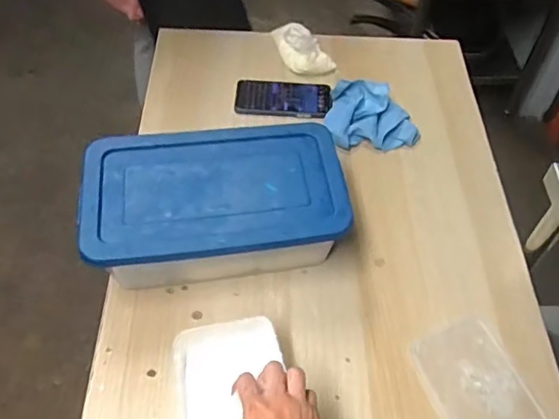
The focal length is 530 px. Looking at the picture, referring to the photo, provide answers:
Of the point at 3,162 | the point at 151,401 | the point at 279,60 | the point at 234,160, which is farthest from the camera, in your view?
the point at 3,162

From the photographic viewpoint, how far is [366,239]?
0.80m

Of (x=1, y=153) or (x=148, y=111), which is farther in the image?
(x=1, y=153)

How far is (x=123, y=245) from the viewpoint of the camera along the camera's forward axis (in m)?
0.64

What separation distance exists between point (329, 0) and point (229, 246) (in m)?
1.77

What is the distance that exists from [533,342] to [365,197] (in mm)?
323

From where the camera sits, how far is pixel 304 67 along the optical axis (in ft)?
3.28

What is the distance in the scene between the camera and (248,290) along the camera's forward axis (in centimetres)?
72.4

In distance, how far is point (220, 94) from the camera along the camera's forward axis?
968 millimetres

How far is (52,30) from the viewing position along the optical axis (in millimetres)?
2263

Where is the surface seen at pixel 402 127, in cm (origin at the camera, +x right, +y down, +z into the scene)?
(21.3, -14.2, 91.0)

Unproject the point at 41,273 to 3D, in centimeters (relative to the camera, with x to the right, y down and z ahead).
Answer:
(-66.9, 18.2, 156.2)

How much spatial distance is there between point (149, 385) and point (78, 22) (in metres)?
2.04

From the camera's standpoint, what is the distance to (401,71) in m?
1.01

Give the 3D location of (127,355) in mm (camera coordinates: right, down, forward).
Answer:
(-190, 183, 684)

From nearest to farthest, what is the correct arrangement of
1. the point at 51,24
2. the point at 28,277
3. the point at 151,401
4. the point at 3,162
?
the point at 151,401, the point at 28,277, the point at 3,162, the point at 51,24

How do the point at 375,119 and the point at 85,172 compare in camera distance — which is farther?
the point at 375,119

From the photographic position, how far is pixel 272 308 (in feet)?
2.35

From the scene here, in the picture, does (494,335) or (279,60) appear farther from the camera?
(279,60)

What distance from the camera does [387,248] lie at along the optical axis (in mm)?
789

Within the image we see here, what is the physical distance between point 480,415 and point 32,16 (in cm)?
227.2

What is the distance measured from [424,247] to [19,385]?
1.14 metres

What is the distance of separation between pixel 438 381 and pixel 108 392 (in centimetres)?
40.7
